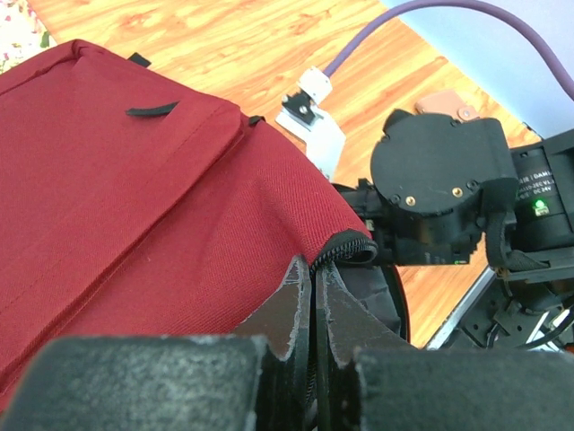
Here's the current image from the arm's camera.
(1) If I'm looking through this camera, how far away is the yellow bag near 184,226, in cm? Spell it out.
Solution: can't see any yellow bag
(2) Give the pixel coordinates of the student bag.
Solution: 91,180
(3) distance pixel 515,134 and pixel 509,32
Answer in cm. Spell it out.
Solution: sixteen centimetres
